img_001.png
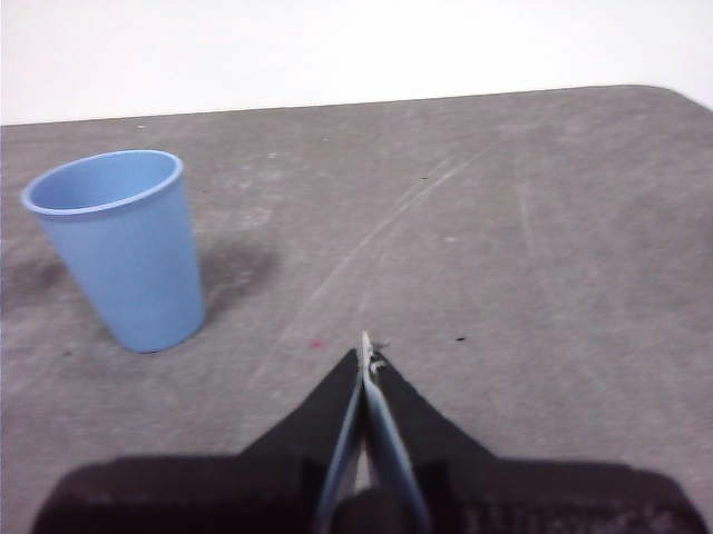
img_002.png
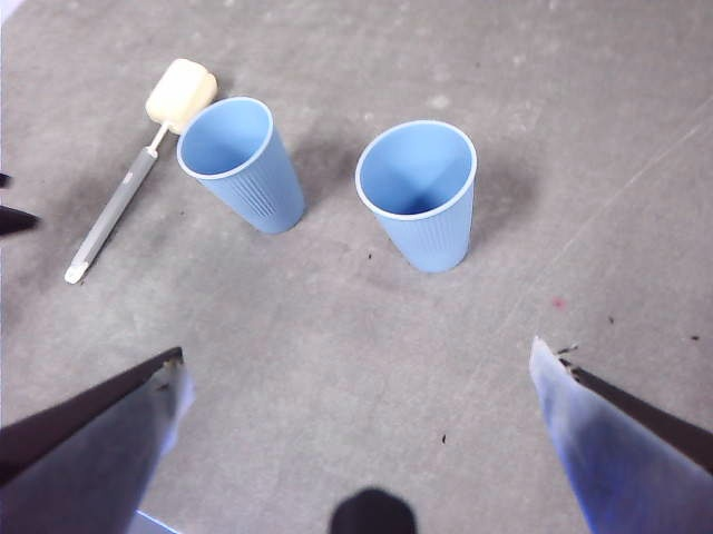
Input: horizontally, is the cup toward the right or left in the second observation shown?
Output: Left
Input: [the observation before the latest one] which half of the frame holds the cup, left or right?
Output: Left
